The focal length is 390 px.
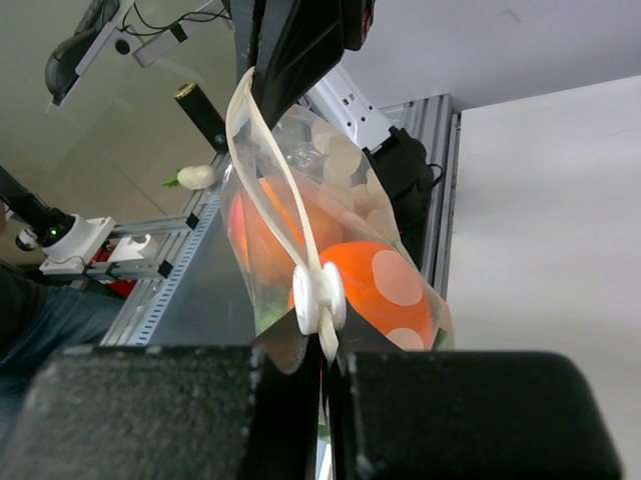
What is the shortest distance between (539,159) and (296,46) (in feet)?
1.672

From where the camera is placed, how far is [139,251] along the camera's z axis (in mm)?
875

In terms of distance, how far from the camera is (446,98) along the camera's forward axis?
2.495ft

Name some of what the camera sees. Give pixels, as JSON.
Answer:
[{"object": "zipper strip", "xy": [262, 190]}, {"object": "white zipper slider", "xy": [321, 298]}]

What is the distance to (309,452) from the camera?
75 millimetres

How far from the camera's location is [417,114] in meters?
0.766

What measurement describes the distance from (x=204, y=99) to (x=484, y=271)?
0.775m

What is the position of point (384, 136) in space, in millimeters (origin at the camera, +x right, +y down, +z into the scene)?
(75, -136, 499)

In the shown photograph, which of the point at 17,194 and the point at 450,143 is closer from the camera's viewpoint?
the point at 450,143

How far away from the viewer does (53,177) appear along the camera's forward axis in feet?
5.160

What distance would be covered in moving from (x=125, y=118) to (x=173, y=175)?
811 millimetres

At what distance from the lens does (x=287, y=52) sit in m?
0.193

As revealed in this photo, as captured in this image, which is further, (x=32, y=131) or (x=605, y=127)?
(x=32, y=131)

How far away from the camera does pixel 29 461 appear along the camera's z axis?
3.0 centimetres

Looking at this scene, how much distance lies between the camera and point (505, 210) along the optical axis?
0.550 m

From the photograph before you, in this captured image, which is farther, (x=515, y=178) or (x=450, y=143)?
(x=450, y=143)

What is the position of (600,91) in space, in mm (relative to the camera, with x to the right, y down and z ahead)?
(436, -241, 614)

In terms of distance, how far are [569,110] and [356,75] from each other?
392mm
